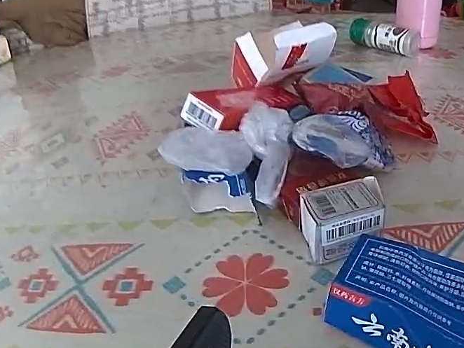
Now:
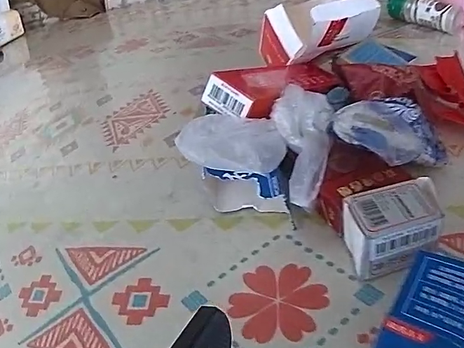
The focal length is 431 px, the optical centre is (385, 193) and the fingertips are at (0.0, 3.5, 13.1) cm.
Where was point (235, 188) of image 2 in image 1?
[209, 191]
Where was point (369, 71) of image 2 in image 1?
[326, 89]
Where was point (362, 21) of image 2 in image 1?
[319, 46]
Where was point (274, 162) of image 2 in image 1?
[242, 165]
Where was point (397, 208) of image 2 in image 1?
[345, 201]
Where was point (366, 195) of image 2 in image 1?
[319, 192]
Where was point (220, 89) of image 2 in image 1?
[196, 107]
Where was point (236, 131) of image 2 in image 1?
[210, 140]
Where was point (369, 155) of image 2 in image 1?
[324, 160]
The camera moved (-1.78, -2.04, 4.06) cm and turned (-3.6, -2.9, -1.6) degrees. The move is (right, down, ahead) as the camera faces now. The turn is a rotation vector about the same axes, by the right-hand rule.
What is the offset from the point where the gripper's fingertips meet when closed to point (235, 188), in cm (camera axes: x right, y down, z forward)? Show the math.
Match in image 1: (209, 191)
Lens distortion: large, but it mostly cancels out here
With the camera's turn undone = (209, 191) rotated by (3.6, 2.9, 1.6) degrees = (234, 160)
Disparity in y = 160 - 188 = -28 px
Pixels from centre = 160 - 193 = -33 px
Depth = (focal length * move down - pixels from centre * move ahead) / disparity = (431 * (-2.04) - (-33) * 4.06) / (-28) = (-879.24 - (-133.98)) / (-28) = -745.26 / (-28) = 26.6 cm
Right of the camera ≈ -9.7 cm
Down from the camera ≈ -0.3 cm
Offset = (right, down, depth) - fingertips = (-9.7, -0.3, 26.6) - (0.0, 3.5, 13.1) = (-9.7, -3.8, 13.5) cm
Between the fingers? no
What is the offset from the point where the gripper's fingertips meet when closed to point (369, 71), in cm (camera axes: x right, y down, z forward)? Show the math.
Match in image 1: (326, 89)
Lens distortion: too large to triangulate
Depth by eye ≈ 30.4 cm
Right of the camera ≈ -1.1 cm
Down from the camera ≈ -8.9 cm
Offset = (right, down, depth) - fingertips = (-1.1, -8.9, 30.4) - (0.0, 3.5, 13.1) = (-1.1, -12.4, 17.3) cm
Between the fingers? no
